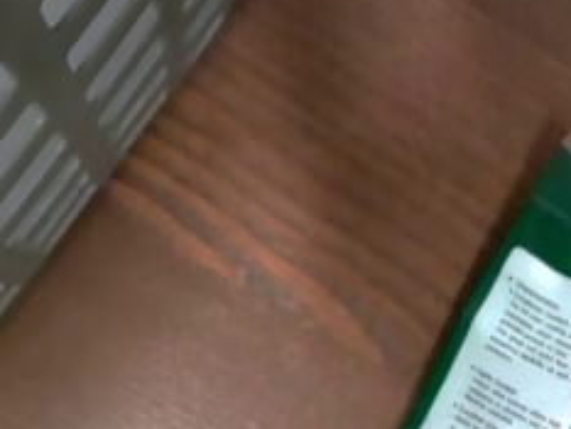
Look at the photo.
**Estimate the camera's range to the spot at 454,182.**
about 30.3 centimeters

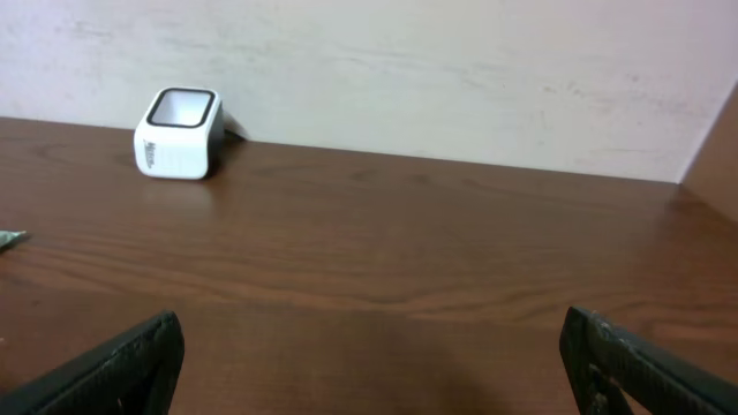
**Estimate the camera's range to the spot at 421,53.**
about 53.9 centimeters

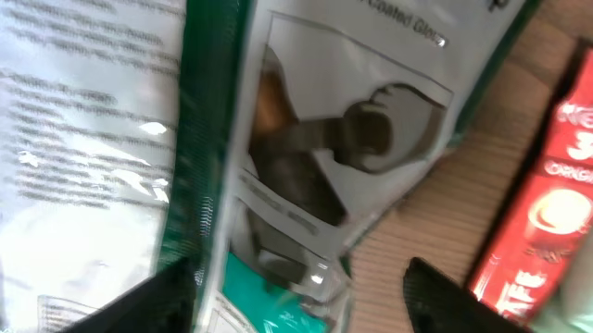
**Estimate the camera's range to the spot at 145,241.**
about 9.8 centimeters

